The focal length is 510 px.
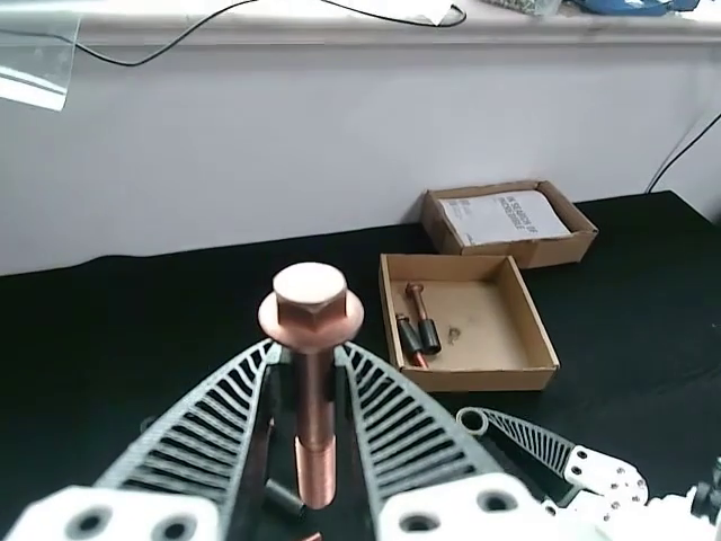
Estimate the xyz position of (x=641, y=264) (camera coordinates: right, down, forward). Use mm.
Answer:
(414, 1, 732)

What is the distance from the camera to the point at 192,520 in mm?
70

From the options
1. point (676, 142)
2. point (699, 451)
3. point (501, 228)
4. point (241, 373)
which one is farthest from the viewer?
point (676, 142)

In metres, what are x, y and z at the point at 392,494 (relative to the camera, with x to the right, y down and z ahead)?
(0.007, 0.036, 0.080)

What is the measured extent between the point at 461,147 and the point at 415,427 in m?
0.613

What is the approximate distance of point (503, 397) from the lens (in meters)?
0.523

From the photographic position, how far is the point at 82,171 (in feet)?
1.726

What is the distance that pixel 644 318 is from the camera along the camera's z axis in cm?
64.6

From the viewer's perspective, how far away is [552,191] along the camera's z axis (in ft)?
2.438

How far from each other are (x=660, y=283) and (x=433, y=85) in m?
0.420

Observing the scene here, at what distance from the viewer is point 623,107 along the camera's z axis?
713 mm

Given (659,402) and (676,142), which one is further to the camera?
(676,142)

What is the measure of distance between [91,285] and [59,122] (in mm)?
169

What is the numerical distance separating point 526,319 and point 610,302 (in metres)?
0.158

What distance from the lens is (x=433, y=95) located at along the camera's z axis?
598 mm

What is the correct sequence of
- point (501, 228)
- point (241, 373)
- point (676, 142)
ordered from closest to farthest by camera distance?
point (241, 373), point (501, 228), point (676, 142)

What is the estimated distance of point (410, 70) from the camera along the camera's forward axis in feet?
1.859

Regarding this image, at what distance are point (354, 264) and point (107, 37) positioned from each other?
352mm

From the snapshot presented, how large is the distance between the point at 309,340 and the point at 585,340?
22.44 inches

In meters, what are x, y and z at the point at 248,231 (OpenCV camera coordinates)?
(-0.129, -0.040, 0.645)

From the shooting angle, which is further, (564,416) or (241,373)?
(564,416)

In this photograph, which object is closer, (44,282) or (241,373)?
(241,373)

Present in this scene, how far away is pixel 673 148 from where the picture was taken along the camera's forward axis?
2.642 feet
